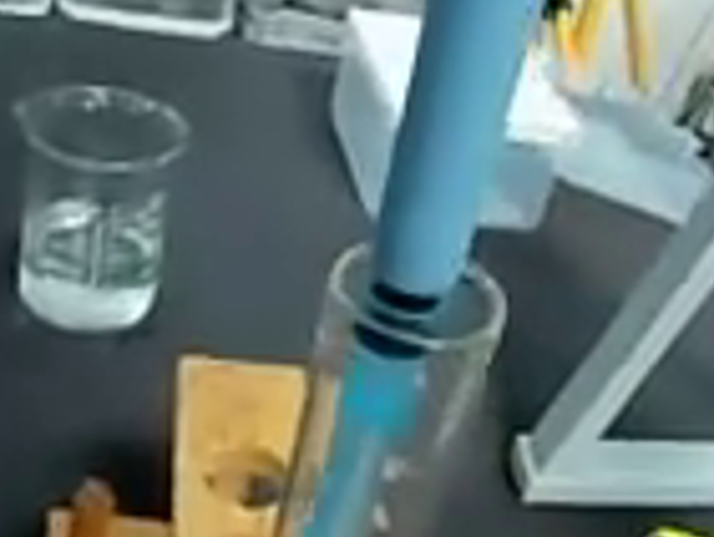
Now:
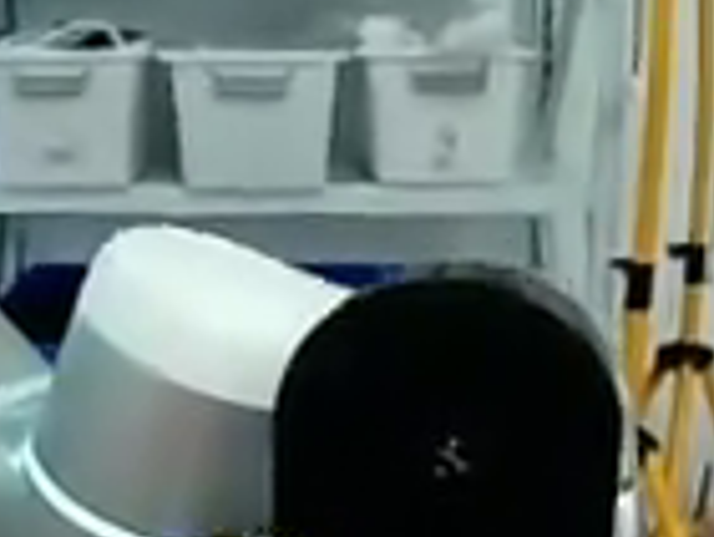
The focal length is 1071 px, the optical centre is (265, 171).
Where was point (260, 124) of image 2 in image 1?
out of view
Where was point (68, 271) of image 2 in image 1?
out of view
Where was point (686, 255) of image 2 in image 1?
out of view
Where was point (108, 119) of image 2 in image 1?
out of view
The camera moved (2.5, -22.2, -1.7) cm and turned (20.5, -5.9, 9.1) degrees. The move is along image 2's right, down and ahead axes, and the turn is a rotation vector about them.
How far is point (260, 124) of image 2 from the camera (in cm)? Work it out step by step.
Same point in image 1: out of view, so can't triangulate
Estimated depth ~ 171.9 cm
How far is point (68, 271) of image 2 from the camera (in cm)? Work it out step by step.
Same point in image 1: out of view, so can't triangulate
Estimated depth ~ 231.4 cm
